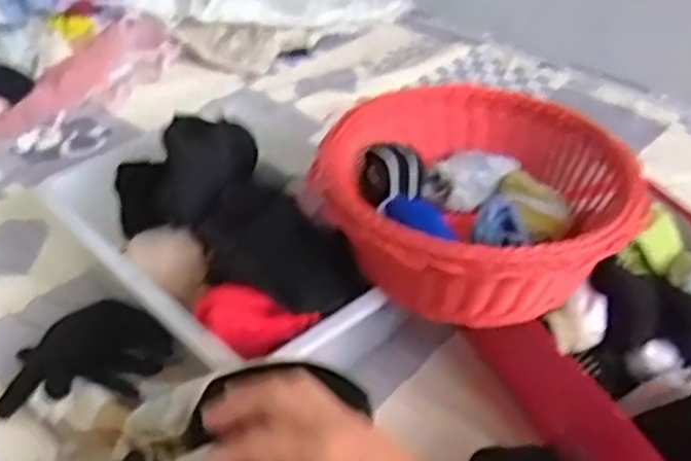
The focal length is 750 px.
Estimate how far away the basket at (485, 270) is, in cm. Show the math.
Opposite edges: (307, 188), (647, 188)
Real span ≈ 31.7 cm
Span in pixels = 647 − 307 = 340 px
Depth = focal length × real span / span in pixels = 750 × 31.7 / 340 = 69.9 cm
